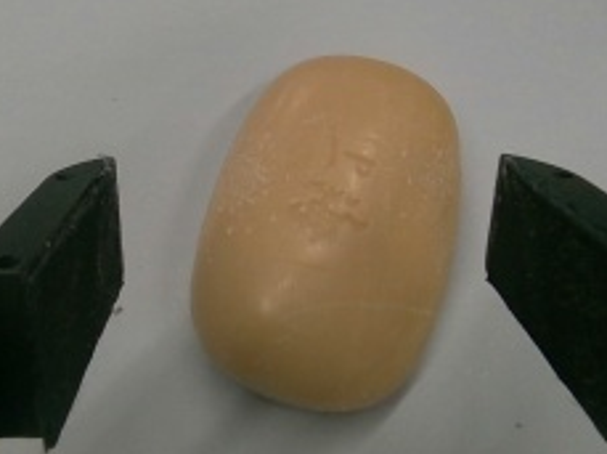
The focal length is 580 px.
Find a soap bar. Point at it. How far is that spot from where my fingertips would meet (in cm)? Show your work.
Where the fingertips would meet: at (295, 200), depth ≈ 11.4 cm
Soap bar: at (327, 229), depth ≈ 12.7 cm
Forward = object depth - fingertip depth = 12.7 - 11.4 = 1.3 cm
Right of the fingertips ≈ 0.8 cm
Down from the fingertips ≈ 0.7 cm
Total distance = sqrt(forward^2 + right^2 + down^2) = sqrt(1.3^2 + 0.8^2 + 0.7^2) = 1.7 cm
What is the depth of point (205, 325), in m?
0.128
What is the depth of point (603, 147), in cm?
16.4
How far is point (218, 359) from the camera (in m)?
0.126
